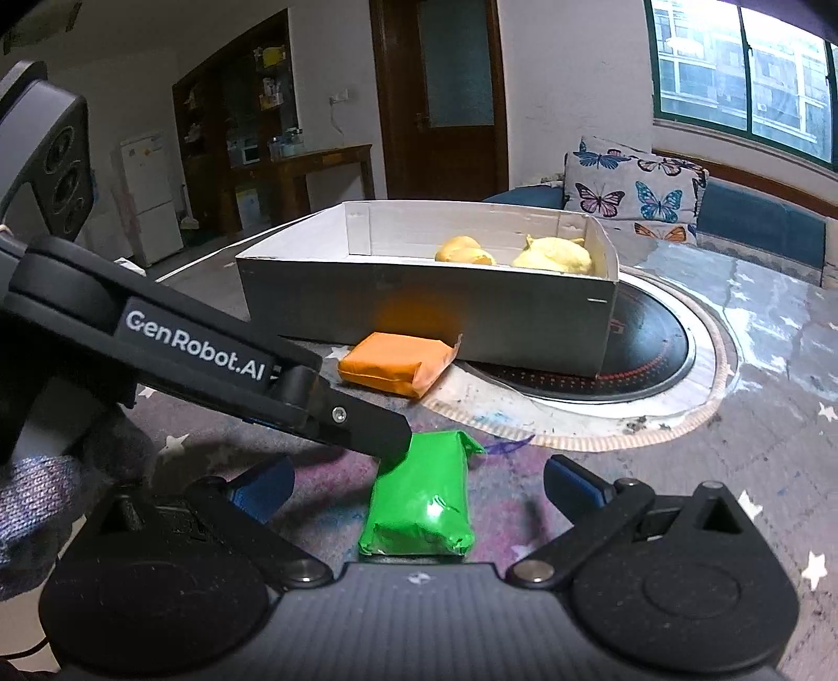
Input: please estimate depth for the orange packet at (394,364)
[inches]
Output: Approximately 9.1in.
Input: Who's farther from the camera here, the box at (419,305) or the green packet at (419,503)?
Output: Probably the box.
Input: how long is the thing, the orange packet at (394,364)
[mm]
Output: It measures roughly 68mm.
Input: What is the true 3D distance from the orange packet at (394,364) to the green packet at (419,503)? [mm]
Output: Around 111mm, point to point.
